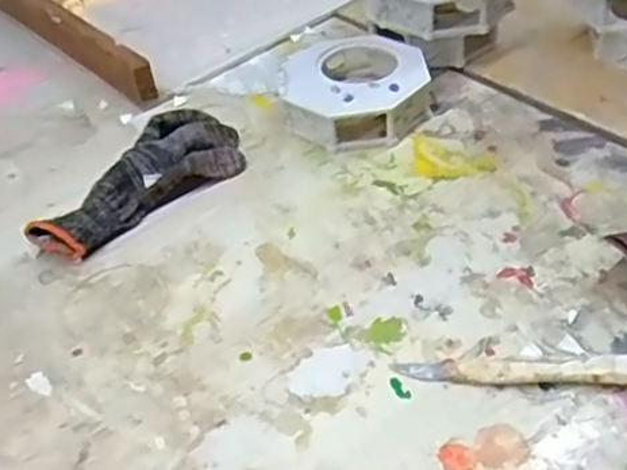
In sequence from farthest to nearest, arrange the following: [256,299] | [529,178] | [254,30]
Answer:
[254,30] > [529,178] > [256,299]

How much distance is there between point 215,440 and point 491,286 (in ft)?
0.629

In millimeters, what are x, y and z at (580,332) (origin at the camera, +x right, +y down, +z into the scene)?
(155, 57, 450)

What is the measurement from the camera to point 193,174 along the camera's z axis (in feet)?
1.901

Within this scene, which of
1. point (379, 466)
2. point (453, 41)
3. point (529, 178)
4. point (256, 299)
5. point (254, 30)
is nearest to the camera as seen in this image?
point (379, 466)

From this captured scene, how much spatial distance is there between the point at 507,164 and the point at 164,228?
0.828 feet

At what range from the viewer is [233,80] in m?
0.701

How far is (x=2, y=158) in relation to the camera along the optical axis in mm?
642

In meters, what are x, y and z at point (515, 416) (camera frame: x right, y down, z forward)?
(0.107, 0.096, 0.412)

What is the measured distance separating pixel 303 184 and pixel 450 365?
197mm

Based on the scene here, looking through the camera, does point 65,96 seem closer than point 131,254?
No

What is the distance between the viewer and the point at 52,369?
0.468 metres

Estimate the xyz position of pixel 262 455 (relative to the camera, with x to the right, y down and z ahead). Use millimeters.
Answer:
(-26, 115, 408)

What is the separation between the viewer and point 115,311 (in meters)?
0.500

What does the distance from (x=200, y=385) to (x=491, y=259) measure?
7.85 inches

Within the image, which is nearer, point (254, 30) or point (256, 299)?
point (256, 299)

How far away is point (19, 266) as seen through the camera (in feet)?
1.770

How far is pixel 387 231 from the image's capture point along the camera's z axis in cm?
53.2

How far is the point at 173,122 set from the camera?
1.984ft

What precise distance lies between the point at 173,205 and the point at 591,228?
29.1 cm

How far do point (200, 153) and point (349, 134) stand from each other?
0.119 m

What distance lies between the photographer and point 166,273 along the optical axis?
20.59 inches

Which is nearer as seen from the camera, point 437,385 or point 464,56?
point 437,385
